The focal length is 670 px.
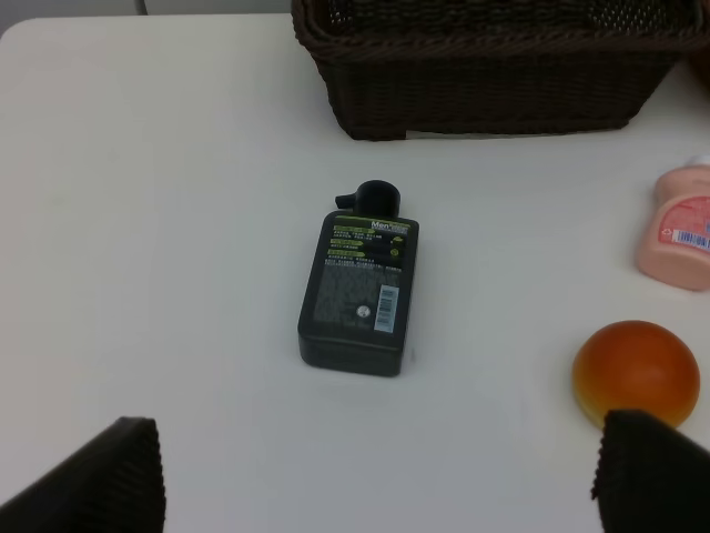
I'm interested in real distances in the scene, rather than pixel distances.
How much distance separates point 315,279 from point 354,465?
0.356ft

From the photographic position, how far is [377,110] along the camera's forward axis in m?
0.487

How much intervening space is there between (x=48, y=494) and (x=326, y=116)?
478 mm

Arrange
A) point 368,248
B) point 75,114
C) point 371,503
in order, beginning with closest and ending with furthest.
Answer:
1. point 371,503
2. point 368,248
3. point 75,114

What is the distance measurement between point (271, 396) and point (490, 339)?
13.9cm

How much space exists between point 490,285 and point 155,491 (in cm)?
34.9

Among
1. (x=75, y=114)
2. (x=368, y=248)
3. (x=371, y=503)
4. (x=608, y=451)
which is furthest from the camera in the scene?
(x=75, y=114)

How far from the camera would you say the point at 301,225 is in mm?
471

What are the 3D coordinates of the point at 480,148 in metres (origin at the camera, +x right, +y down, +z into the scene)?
(0.094, -0.095, 0.526)

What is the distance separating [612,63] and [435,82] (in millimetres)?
119

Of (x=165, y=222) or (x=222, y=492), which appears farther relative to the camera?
(x=165, y=222)

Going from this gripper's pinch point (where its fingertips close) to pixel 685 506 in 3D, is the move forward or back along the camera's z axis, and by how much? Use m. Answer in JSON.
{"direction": "back", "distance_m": 0.030}

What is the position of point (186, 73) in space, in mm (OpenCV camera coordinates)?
(-146, -165, 570)

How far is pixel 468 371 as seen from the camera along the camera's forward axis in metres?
0.404

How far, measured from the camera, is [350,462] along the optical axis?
0.368 meters

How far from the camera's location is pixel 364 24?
57.5 centimetres

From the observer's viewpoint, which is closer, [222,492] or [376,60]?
[222,492]

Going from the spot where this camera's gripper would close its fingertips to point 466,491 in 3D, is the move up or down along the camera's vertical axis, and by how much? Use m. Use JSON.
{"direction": "down", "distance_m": 0.087}

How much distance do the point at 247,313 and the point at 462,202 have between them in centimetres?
17.7

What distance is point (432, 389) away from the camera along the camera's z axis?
396mm

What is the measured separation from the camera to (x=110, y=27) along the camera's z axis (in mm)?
606

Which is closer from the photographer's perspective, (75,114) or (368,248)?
(368,248)

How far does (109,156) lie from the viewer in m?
0.506

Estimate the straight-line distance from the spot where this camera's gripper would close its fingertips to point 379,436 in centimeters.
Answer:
26.1

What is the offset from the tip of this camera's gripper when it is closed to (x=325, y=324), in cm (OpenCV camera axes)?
(-2.3, 0.1, 25.6)

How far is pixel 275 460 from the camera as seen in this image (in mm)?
367

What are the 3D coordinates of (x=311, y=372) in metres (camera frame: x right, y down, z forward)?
(-0.030, 0.061, 0.400)
